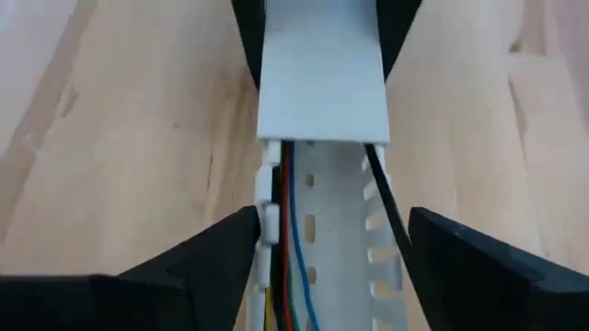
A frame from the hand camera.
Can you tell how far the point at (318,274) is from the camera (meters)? That's 0.131 meters.
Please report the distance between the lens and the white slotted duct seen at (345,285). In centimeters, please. Maybe 13.0 centimeters.
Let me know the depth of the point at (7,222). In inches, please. 5.1 inches from the camera.
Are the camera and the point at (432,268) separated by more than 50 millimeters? Yes.
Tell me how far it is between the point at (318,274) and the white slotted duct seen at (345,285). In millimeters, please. Roughly 13 millimeters in a straight line.
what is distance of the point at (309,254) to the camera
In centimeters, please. About 13.4 centimeters from the camera.
